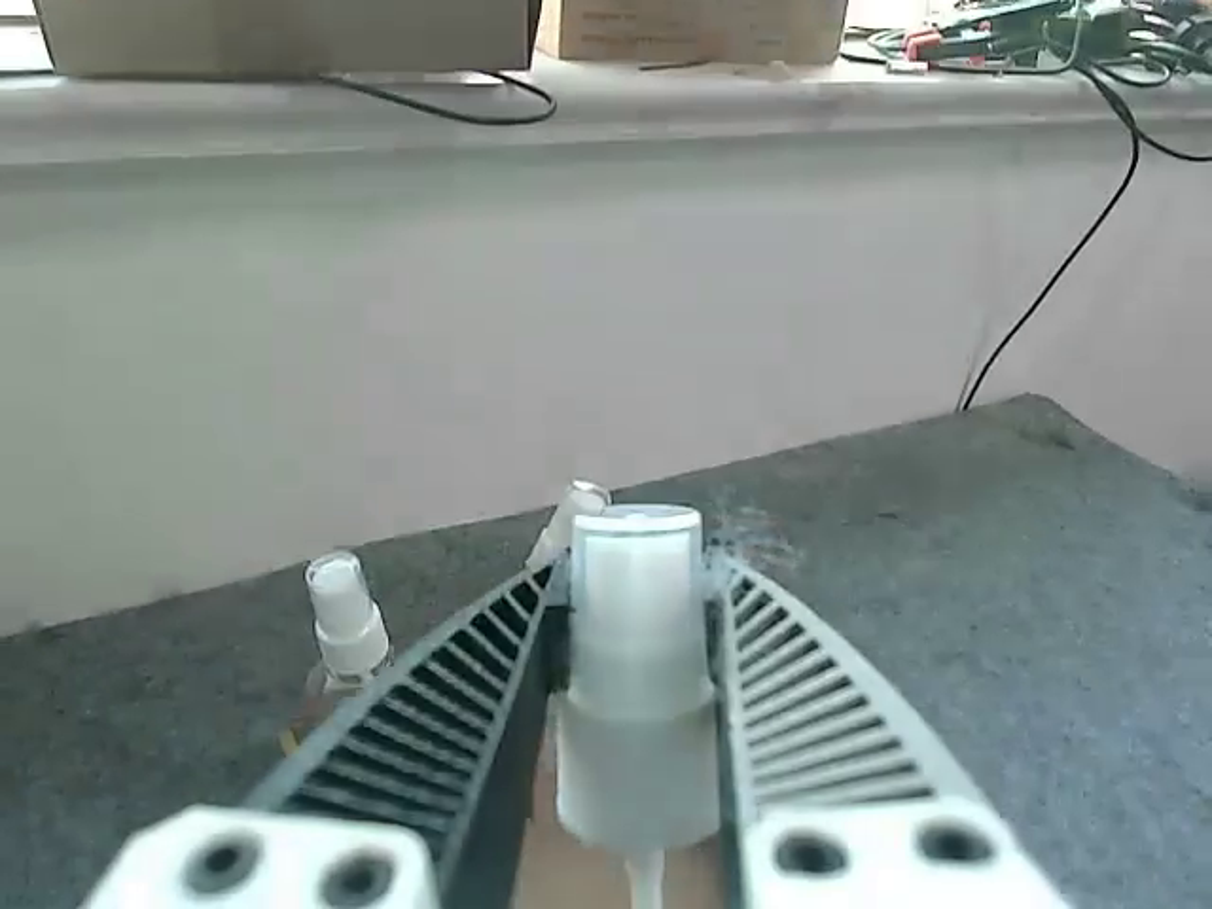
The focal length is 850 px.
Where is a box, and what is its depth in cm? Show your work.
Position in the image: (141, 38)
Edges: (46, 39), (533, 39)
Size in pixels = 533 − 46 = 487 px
Physical size ≈ 18.1 cm
Depth = focal length × physical size ÷ size in pixels = 850 × 18.1 ÷ 487 = 31.6 cm
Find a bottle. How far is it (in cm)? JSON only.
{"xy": [351, 633], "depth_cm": 28.6}
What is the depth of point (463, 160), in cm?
42.5
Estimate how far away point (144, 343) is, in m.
0.404
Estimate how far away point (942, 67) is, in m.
0.532
